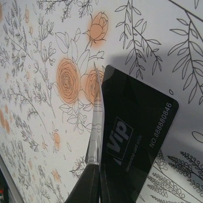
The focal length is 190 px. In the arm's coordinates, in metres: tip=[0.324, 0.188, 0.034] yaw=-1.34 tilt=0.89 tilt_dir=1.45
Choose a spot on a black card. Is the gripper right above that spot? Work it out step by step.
Black card: at (135, 127)
Spot straight below the gripper: (134, 159)
Gap right in the picture ~ 0.000 m
Gap up in the picture ~ 0.018 m
Picture right, in the arm's axes = (cos(yaw), sin(yaw)) = (cos(-1.34), sin(-1.34)) = (0.229, -0.973)
Picture up, in the arm's axes = (-sin(yaw), cos(yaw)) = (0.973, 0.229)
Move = gap right * picture right + gap up * picture up = 0.000 * (0.229, -0.973) + 0.018 * (0.973, 0.229) = (0.018, 0.004) m
New position = tip + move = (0.324, 0.188) + (0.018, 0.004) = (0.342, 0.192) m
Length of the move = sqrt(0.018**2 + 0.004**2) = 0.018 m
Lined up (within 0.02 m)? 0.018 < 0.02, so yes
